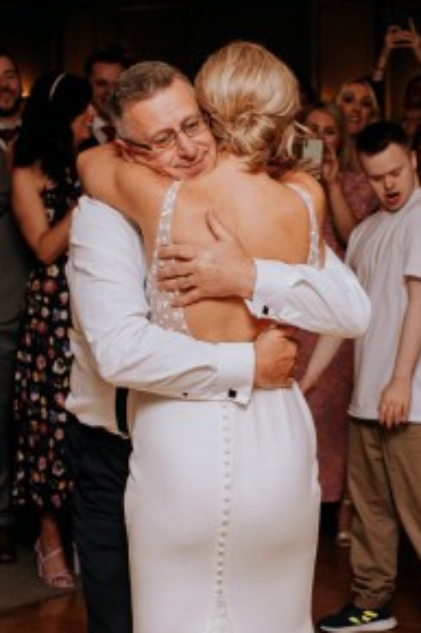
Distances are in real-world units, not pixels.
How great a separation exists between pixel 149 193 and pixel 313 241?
0.30 m

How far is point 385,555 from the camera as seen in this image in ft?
16.3

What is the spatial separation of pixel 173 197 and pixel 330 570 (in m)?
2.97

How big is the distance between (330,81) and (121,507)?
27.7 ft

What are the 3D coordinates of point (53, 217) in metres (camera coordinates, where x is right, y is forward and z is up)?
(-0.48, 5.47, 0.30)

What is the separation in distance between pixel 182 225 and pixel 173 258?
0.20 ft

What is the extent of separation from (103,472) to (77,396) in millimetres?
150

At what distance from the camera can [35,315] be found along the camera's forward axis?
5.54 m

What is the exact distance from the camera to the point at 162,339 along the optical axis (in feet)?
9.55

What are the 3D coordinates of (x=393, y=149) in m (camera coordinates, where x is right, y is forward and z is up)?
(0.48, 4.75, 0.44)

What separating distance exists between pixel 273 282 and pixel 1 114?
3.14 meters

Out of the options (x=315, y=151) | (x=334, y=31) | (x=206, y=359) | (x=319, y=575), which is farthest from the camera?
(x=334, y=31)

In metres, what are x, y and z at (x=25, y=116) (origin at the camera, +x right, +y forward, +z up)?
(-0.56, 5.42, 0.60)

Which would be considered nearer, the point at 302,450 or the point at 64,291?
the point at 302,450

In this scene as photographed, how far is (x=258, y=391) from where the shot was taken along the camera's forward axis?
298 centimetres

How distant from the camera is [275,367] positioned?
2960mm

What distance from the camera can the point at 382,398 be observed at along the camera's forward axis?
188 inches

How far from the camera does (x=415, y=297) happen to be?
4.75 m

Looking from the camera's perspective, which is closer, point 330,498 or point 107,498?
point 107,498

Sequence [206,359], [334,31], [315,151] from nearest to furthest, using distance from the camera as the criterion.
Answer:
[206,359], [315,151], [334,31]

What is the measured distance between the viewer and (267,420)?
2.97 meters

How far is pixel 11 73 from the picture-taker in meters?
5.94
